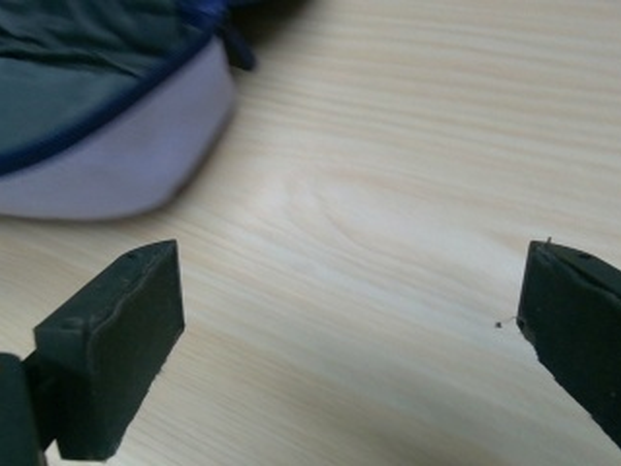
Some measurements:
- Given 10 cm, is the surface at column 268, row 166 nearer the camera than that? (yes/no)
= no
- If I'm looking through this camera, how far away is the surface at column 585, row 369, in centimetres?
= 7.5
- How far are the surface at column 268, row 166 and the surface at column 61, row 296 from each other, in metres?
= 0.099
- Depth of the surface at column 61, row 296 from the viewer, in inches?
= 6.6
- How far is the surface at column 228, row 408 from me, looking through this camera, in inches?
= 5.3
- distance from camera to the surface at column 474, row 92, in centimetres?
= 19.1
